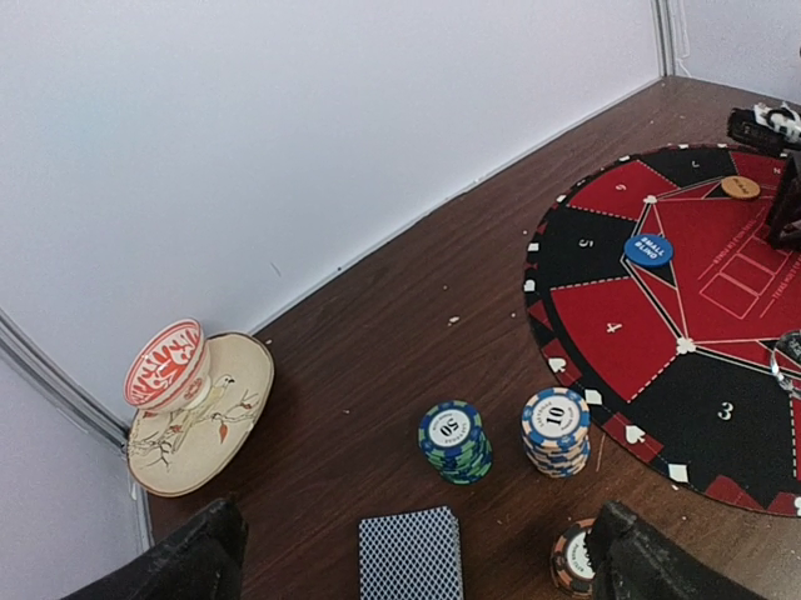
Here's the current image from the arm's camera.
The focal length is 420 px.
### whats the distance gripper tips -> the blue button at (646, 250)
Roughly 360 mm.

